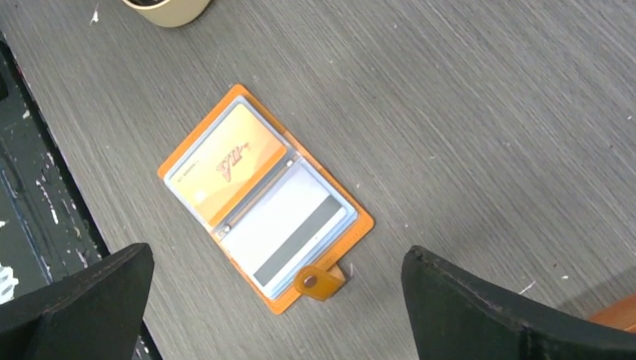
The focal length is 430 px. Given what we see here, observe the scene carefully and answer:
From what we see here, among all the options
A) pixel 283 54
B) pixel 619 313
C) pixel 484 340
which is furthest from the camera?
pixel 283 54

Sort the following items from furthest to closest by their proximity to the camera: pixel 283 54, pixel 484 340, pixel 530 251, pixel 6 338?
pixel 283 54, pixel 530 251, pixel 484 340, pixel 6 338

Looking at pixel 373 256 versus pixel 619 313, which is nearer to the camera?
pixel 619 313

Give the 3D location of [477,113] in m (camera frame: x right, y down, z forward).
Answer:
(0.109, -0.045, 0.311)

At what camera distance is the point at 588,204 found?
11.33 inches

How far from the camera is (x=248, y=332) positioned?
330mm

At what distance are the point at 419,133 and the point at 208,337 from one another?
0.226 meters

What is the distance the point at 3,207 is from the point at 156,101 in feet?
0.641

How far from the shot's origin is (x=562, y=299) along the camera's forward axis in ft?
0.931

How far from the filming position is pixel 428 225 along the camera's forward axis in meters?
0.309

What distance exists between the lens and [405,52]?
328mm

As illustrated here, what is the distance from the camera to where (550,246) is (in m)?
0.289

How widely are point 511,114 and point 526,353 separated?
0.258 meters

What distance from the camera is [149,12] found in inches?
13.50

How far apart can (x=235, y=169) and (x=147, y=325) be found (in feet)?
0.510

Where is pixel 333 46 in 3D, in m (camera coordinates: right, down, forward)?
(0.011, -0.103, 0.343)

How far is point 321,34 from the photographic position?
1.136ft

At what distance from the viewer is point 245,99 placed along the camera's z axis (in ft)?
1.102

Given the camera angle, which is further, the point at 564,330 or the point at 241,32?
the point at 241,32

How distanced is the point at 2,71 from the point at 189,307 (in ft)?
1.047

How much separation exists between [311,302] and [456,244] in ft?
0.364

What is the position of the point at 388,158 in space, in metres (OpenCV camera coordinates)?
(0.050, -0.015, 0.321)
